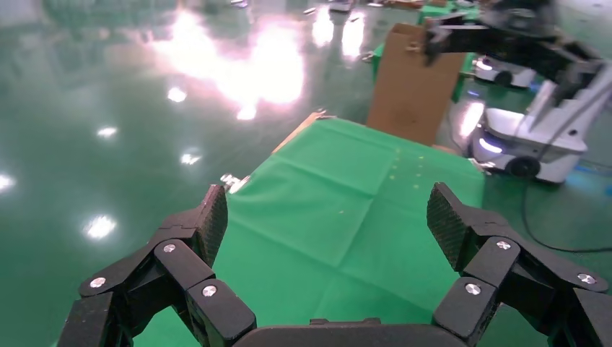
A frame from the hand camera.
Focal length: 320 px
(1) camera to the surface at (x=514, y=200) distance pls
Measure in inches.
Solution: 73.1in, roughly.
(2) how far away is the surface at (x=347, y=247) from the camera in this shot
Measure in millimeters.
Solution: About 689mm.
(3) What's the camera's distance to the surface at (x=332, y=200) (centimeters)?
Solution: Somewhere near 79.8cm.
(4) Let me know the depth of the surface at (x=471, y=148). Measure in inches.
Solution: 86.7in.
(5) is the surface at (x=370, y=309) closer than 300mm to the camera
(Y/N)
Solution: N
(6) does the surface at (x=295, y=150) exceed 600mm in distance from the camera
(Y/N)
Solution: Y
